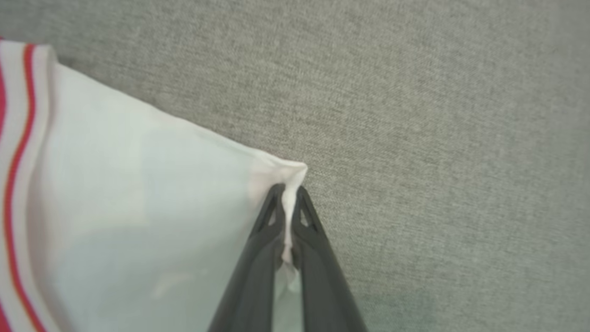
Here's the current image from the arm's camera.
- Pixel [362, 277] is it farther from camera than pixel [66, 258]? Return JSON.
- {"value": true}
- Tell me which of pixel [42, 326] and pixel [436, 164] sits nearer to the lens. Return JSON.
- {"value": "pixel [42, 326]"}
- What is the distance between the camera and pixel [388, 297]? In centimeters, please. Return JSON.
- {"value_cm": 10.7}
- How far back from the lens is pixel [116, 244]? In centimeters, please. Return JSON.
- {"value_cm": 8.1}
- I need to know: is pixel [404, 186] over 5cm from the camera? Return JSON.
- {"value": true}
